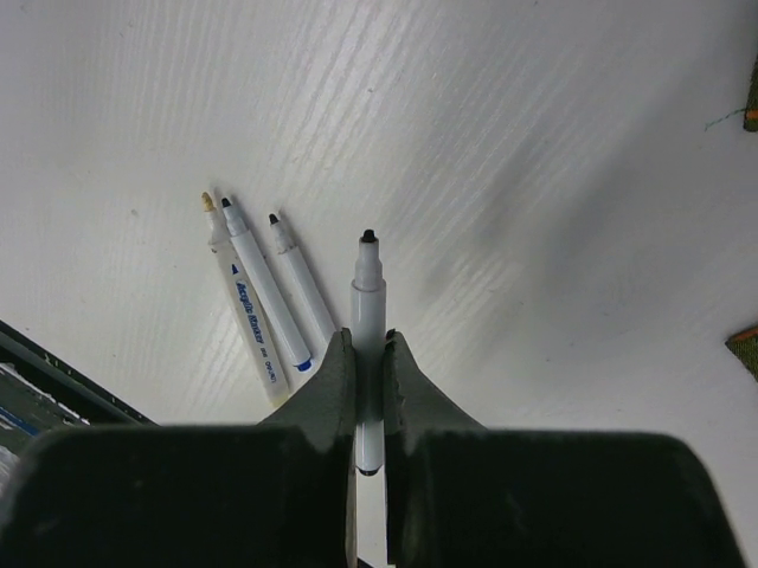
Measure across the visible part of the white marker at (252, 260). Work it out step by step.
Actual span ≈ 8.6 cm
Opposite edges: (222, 199), (306, 370)
Span in the image = √((306 − 222)² + (370 − 199)²) = 191 px
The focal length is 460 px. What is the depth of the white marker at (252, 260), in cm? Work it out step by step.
Distance = focal length × actual span / span in the image = 460 × 8.6 / 191 = 20.7 cm
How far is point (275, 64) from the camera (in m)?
0.160
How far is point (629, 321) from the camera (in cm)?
16.2
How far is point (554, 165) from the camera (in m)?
0.145
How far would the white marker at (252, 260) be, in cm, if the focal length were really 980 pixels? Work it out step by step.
Distance = focal length × actual span / span in the image = 980 × 8.6 / 191 = 44.1 cm
